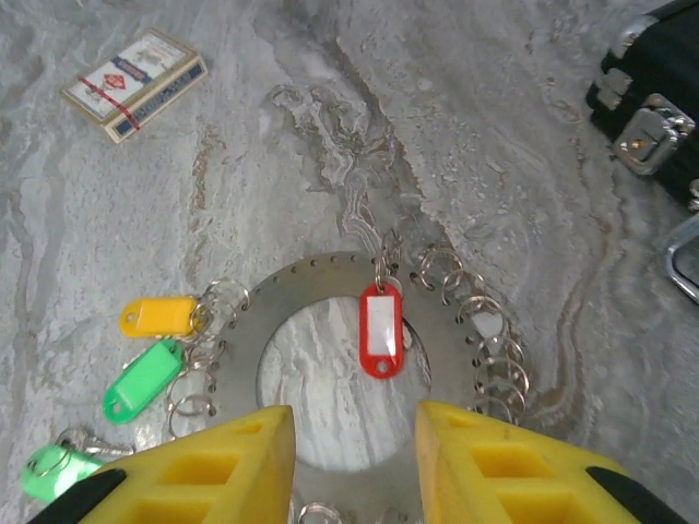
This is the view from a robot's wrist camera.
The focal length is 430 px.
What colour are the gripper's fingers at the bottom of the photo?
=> The gripper's fingers are yellow.
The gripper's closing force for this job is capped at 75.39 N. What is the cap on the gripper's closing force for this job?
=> The closing force is capped at 75.39 N.
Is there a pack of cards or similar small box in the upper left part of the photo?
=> Yes, a small box like a card pack lies in the upper left.
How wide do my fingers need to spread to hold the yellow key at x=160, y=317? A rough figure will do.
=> 2 cm
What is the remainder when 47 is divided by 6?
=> The remainder is 5.
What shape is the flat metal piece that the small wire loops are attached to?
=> It is a flat circular ring with an open centre.
